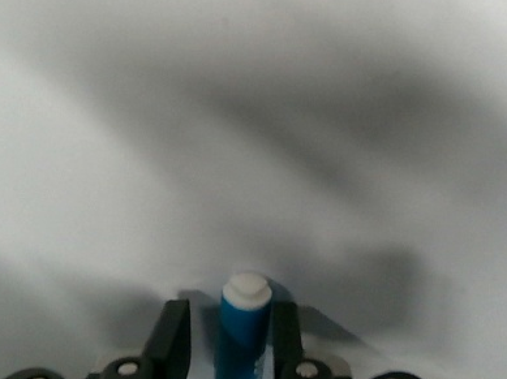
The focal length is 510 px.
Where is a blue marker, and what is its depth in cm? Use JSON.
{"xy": [245, 294], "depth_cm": 15.2}
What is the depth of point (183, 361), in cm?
14.7
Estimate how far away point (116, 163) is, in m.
0.158
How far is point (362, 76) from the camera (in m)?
0.142
